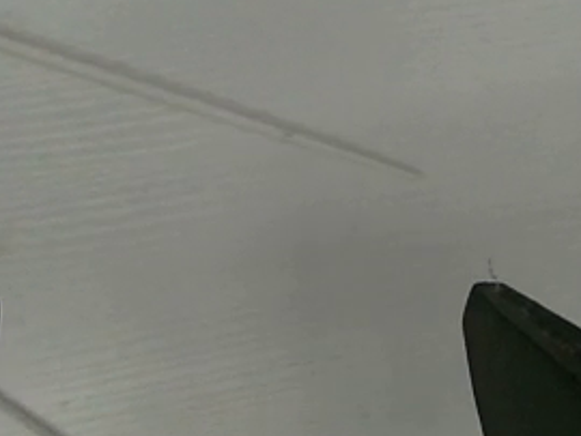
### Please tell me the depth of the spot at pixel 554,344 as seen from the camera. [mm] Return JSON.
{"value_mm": 111}

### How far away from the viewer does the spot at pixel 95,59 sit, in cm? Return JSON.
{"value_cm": 28.3}

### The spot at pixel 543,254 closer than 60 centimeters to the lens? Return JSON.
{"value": true}

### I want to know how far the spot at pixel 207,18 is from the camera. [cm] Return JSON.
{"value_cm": 28.4}

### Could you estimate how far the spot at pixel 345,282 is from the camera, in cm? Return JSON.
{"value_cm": 31.2}

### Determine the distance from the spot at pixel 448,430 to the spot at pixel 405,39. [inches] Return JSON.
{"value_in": 5.9}

